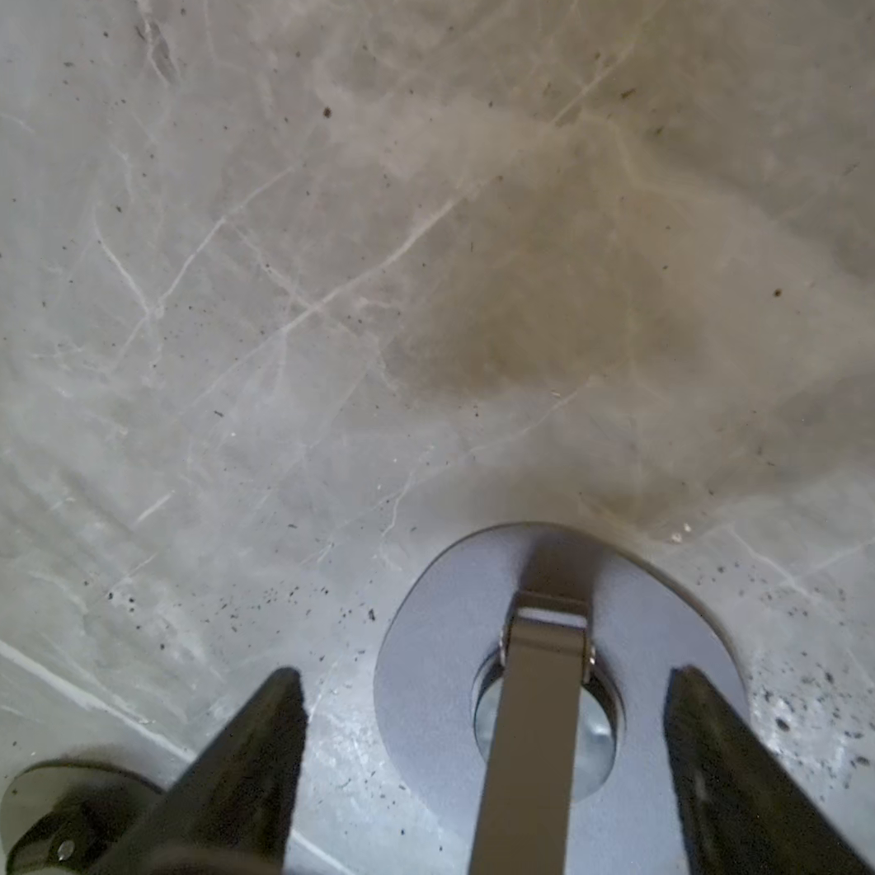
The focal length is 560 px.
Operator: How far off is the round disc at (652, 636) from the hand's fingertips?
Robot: 50mm
